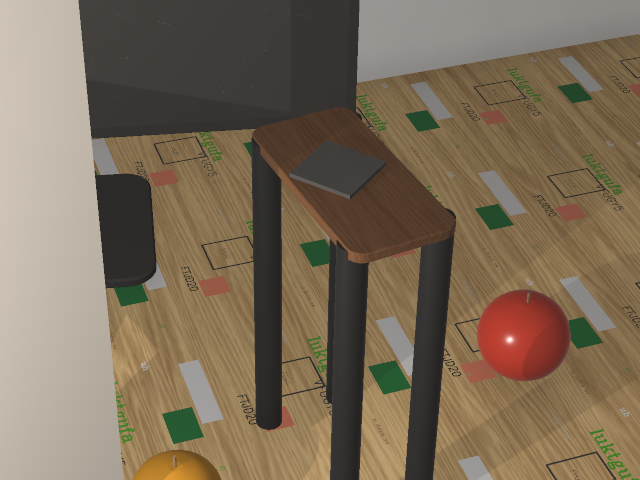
From the camera, how far is the spot at pixel (x=532, y=81)? A rough figure will do.
Maybe 1.6 metres.
How far does the camera sit from the tile near (x=338, y=169)? A rough figure will do.
Approximately 1.0 metres.
distance the tile near (x=338, y=169) and the spot at pixel (x=595, y=278)
A rough figure will do.
approx 0.4 metres
The spot at pixel (x=595, y=278) nearer to the lens than the spot at pixel (x=429, y=448)? Write 1 for yes and 0 for no.
0
Estimate how far from the lens the spot at pixel (x=287, y=43) is. A rough figure will do.
Maybe 1.3 metres.
Please tell me the depth of the spot at pixel (x=331, y=272) as seen from the camera. A rough figure will do.
1.1 metres or so.
Under 2 metres from the camera, the spot at pixel (x=551, y=327)? Write 1 for yes and 0 for no.
1
what is distance of the spot at pixel (x=501, y=100) to the camera
A rough figure will do.
The depth is 1.6 metres.
